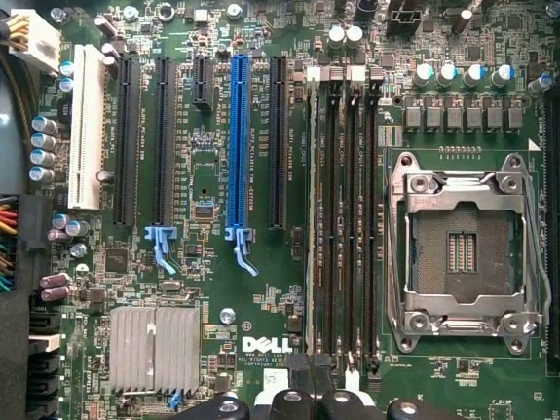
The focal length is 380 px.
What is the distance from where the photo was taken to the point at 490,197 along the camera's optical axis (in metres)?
0.19

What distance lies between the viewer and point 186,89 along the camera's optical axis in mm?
214

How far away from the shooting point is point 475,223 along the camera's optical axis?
194 mm

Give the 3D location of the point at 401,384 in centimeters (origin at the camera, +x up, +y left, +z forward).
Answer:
(-9.1, -6.3, 19.4)

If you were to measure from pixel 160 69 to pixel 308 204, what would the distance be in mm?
106

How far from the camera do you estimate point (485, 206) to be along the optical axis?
19.0cm

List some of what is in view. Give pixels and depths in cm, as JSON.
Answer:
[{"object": "ram", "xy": [312, 224], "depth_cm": 20.0}]

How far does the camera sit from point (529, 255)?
19.2 cm

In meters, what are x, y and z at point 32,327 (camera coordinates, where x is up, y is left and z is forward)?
(-0.063, 0.131, 0.204)

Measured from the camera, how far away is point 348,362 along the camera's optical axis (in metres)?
0.19

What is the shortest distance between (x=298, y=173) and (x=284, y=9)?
0.09m

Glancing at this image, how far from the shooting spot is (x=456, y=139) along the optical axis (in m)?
0.20

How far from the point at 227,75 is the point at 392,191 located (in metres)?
0.11

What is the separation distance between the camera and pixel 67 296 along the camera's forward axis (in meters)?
0.21

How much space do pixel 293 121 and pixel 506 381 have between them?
176mm
